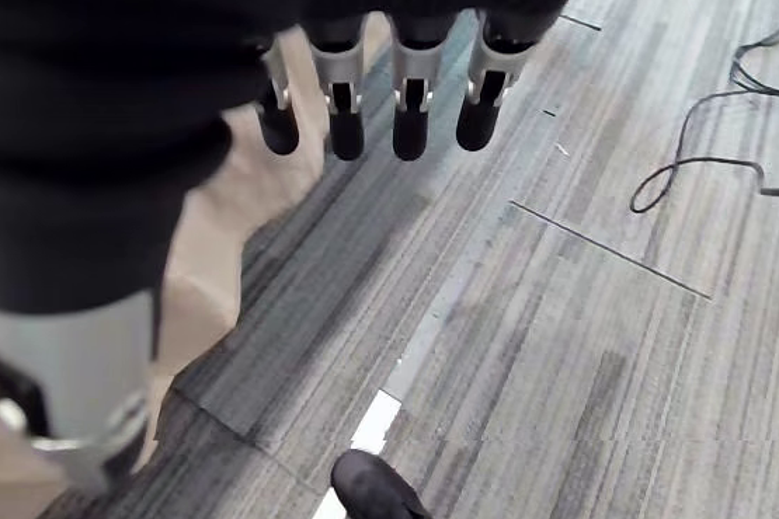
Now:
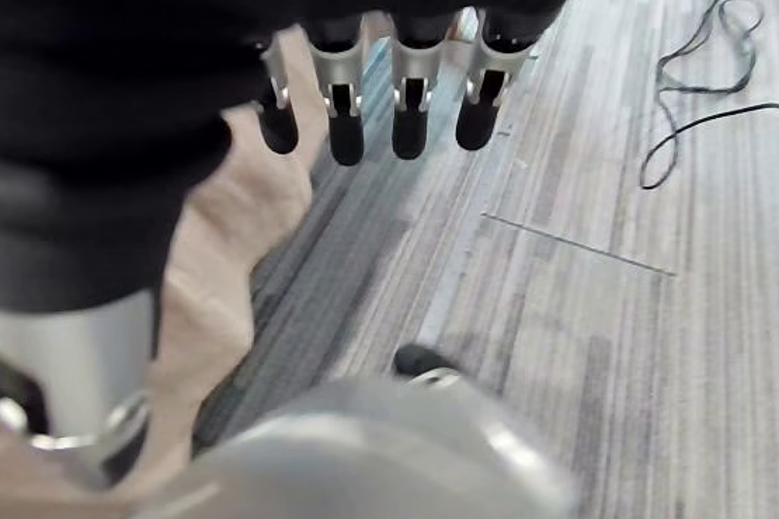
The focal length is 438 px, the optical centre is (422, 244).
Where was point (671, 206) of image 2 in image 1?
on the gripper
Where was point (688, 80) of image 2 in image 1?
on the gripper
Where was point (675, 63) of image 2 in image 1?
on the gripper
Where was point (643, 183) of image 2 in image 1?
on the gripper
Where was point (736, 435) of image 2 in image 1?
on the gripper
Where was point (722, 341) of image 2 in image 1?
on the gripper
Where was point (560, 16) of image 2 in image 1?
on the gripper
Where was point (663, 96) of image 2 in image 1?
on the gripper
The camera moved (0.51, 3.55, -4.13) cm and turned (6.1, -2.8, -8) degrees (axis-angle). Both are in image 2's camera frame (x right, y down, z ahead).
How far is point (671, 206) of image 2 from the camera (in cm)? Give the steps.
In image 1: it moves with the camera, so can't triangulate
Estimated depth ≈ 6.1 cm
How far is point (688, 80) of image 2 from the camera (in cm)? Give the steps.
In image 1: it moves with the camera, so can't triangulate
Estimated depth ≈ 5.1 cm
